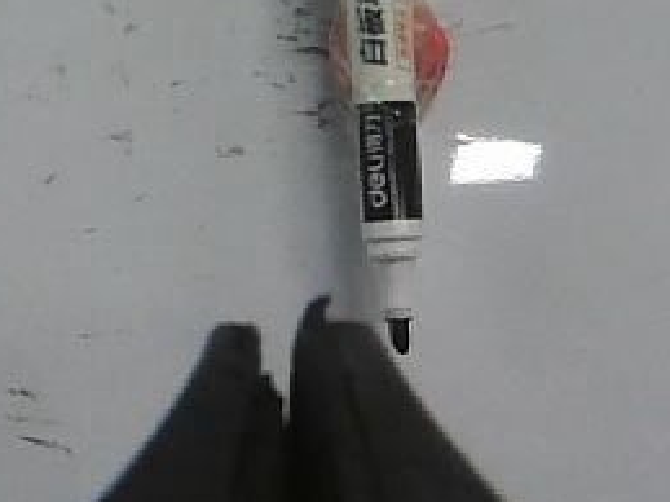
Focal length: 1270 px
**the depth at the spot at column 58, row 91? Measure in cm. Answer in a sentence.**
I'd estimate 32.5 cm.

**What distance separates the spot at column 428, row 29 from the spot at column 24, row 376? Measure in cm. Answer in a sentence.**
I'd say 13.6 cm.

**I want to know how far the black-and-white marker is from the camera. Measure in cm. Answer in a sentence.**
It's 29.6 cm away.

